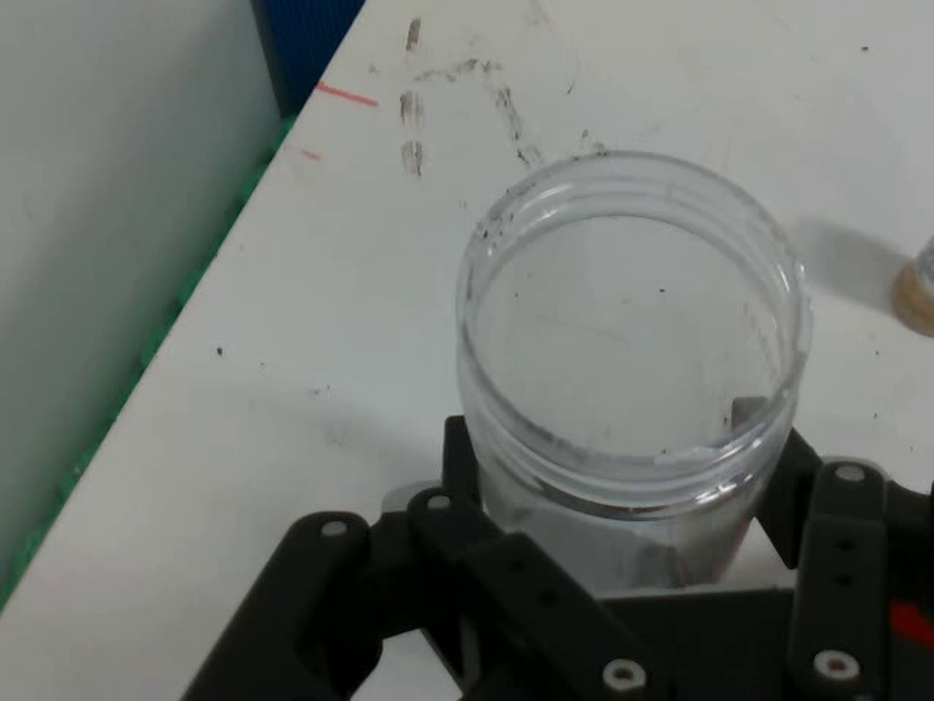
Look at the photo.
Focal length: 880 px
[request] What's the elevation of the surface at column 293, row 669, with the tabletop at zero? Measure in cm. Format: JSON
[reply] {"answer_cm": 21.9}
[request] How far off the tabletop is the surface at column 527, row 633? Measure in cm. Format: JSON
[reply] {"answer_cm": 22.5}
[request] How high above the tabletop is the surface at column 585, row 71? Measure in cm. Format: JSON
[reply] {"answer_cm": 0.0}
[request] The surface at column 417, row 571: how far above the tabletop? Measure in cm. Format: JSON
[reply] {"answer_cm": 18.9}
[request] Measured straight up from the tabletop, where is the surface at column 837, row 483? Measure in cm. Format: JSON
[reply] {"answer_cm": 19.3}
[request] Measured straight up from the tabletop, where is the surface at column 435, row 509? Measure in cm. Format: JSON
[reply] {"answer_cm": 19.1}
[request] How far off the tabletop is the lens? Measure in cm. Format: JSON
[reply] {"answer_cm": 33.1}
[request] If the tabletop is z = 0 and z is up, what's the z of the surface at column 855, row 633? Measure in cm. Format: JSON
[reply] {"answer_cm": 22.8}
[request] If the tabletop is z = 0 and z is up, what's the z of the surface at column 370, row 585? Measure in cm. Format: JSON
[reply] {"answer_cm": 19.2}
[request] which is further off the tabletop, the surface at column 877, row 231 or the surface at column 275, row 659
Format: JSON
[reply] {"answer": "surface at column 275, row 659"}
